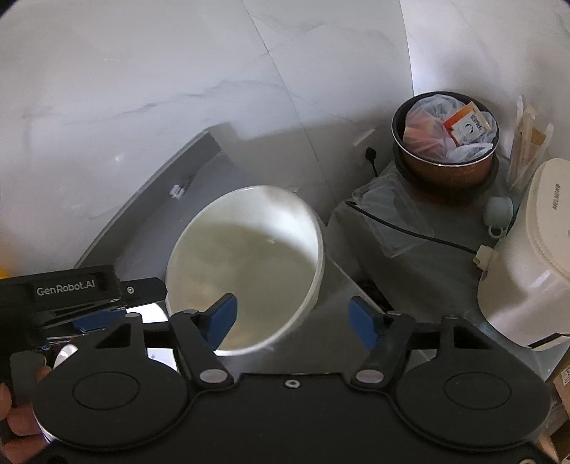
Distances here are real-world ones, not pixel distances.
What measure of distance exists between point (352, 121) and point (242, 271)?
0.469 meters

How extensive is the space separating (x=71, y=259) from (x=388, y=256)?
1.994 ft

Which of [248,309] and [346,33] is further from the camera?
[346,33]

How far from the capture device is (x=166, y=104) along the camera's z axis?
33.4cm

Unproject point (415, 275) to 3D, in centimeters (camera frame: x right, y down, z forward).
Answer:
(22.6, 7.4, 44.9)

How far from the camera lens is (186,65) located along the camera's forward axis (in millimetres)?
313

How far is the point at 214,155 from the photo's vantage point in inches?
16.64

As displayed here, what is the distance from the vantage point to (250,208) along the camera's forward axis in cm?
25.5

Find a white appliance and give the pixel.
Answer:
(534,271)

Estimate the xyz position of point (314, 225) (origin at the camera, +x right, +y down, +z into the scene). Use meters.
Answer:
(0.016, -0.007, 0.192)

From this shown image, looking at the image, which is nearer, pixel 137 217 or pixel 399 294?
pixel 137 217

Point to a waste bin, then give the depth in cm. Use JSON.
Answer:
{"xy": [445, 143], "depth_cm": 41.1}

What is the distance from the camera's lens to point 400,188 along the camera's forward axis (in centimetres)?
53.3

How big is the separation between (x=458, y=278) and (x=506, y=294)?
134 mm

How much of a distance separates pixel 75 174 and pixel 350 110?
22.25 inches

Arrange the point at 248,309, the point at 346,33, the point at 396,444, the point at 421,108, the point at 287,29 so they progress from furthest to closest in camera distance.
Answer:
the point at 421,108 → the point at 346,33 → the point at 287,29 → the point at 248,309 → the point at 396,444

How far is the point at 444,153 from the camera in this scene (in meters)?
0.409

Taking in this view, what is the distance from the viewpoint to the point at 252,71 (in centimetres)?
37.9

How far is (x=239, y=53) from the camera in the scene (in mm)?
345
